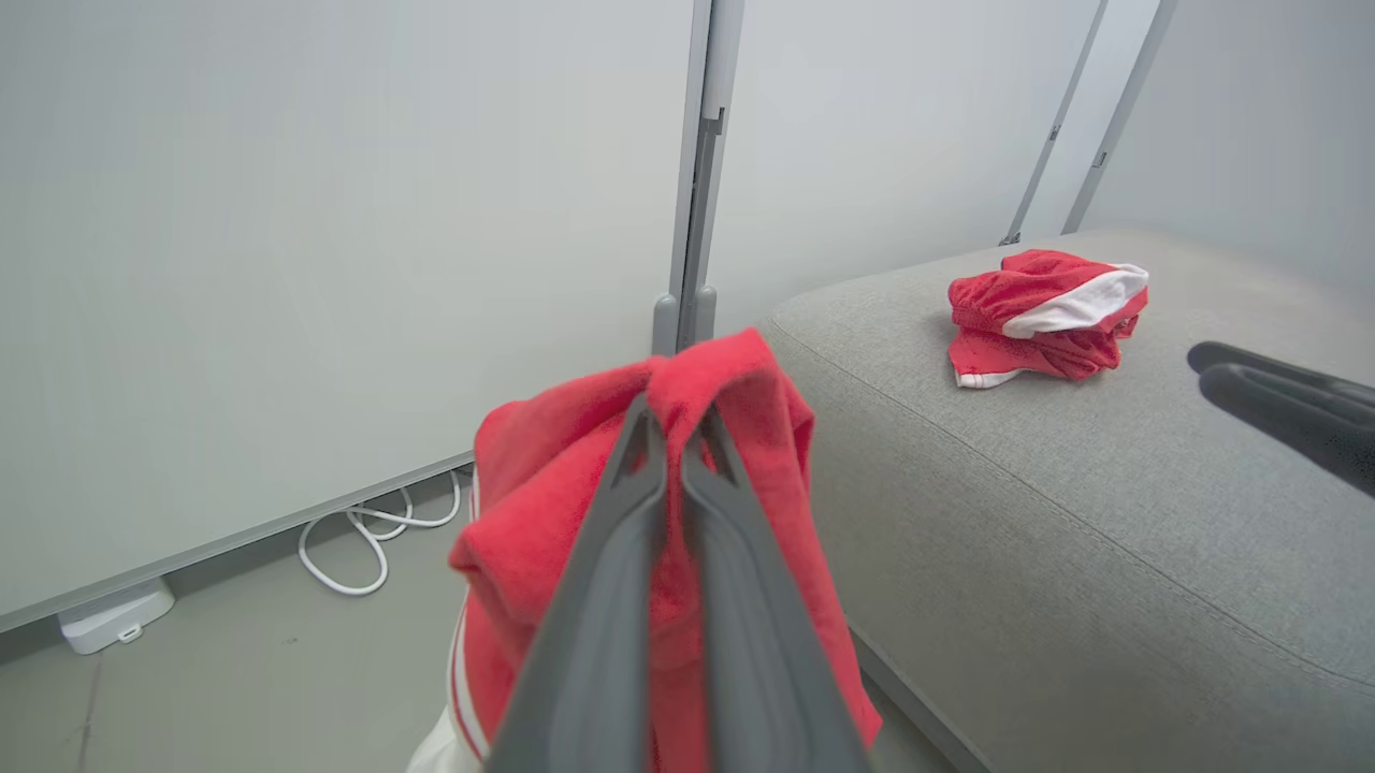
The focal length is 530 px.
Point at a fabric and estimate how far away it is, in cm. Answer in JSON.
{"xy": [1043, 312], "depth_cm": 38.3}
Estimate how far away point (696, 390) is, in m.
0.089
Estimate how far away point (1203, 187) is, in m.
1.060
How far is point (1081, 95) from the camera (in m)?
1.188
